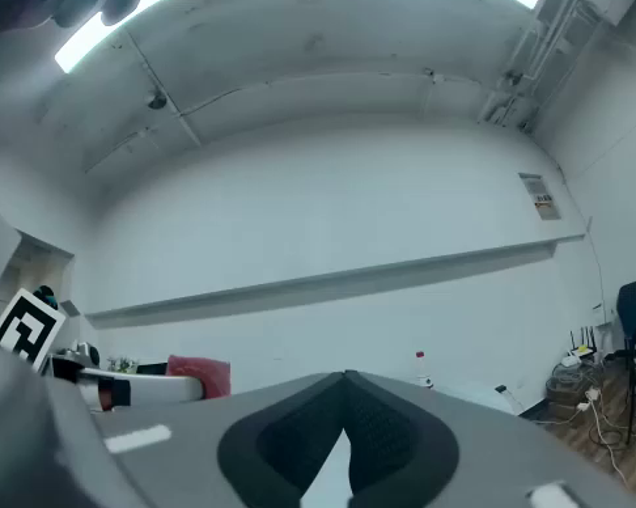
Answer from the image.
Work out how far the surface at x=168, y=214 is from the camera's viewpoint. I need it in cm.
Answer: 168 centimeters.
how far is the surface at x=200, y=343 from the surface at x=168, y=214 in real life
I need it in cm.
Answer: 121 centimeters.
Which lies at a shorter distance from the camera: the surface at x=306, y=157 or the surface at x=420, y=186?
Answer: The surface at x=420, y=186.
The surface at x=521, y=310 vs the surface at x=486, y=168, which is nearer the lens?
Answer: The surface at x=521, y=310.
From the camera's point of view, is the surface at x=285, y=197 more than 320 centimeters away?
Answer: No.
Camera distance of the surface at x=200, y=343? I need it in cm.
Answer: 136 centimeters.
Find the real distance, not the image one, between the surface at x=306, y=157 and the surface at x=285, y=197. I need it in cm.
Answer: 42 centimeters.
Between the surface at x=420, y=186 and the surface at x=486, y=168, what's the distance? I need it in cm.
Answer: 80 centimeters.
